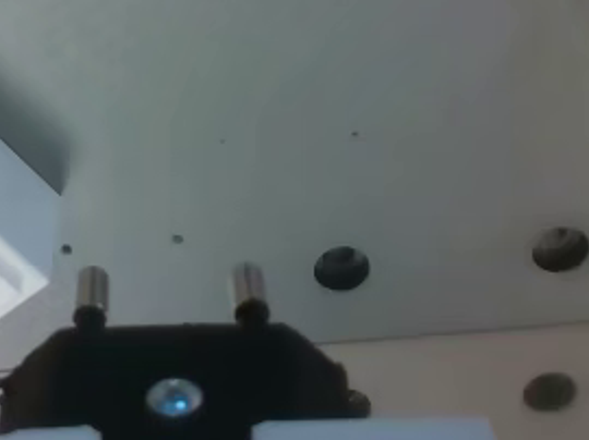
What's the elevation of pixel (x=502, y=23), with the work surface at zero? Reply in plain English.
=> Pixel (x=502, y=23) is 0.0 cm above the work surface.
